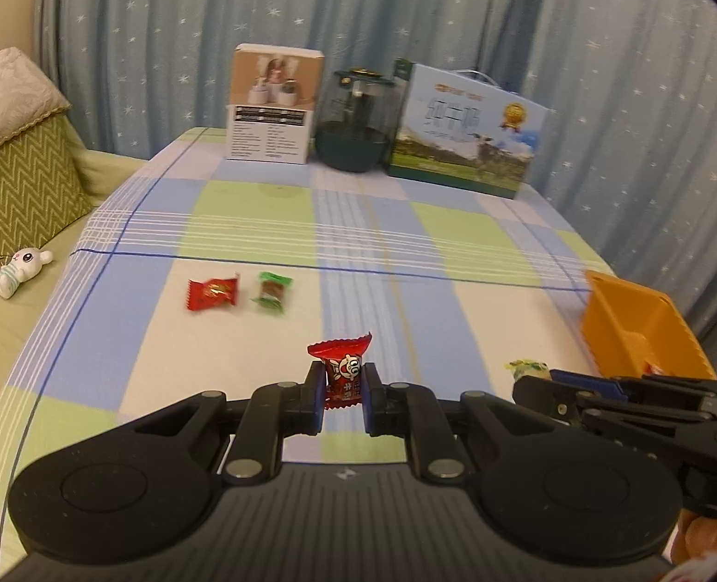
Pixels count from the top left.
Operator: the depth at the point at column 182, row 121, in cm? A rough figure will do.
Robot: roughly 85 cm
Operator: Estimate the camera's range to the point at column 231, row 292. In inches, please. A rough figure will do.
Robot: roughly 11 in
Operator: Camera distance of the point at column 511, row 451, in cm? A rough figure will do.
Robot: roughly 6 cm
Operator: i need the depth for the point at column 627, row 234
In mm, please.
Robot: roughly 861 mm
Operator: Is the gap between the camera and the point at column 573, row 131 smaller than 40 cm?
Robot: no
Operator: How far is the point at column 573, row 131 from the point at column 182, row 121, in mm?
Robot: roughly 1084 mm
